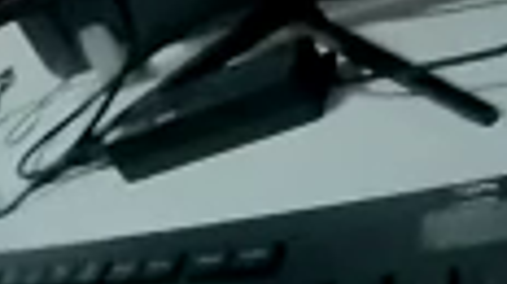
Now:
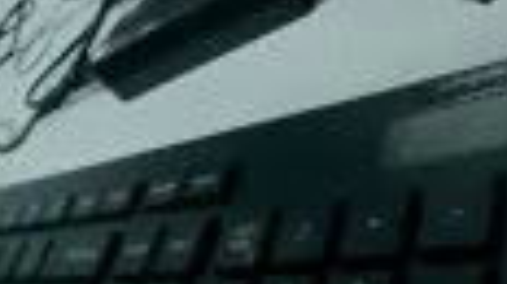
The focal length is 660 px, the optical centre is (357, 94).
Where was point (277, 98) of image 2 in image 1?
[305, 189]
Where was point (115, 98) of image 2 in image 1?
[121, 177]
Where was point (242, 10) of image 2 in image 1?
[257, 111]
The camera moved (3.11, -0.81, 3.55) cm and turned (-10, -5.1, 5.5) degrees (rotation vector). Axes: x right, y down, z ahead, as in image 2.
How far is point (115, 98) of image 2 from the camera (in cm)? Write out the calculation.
Match in image 1: (121, 177)
Lens distortion: too large to triangulate
Depth ≈ 36.0 cm
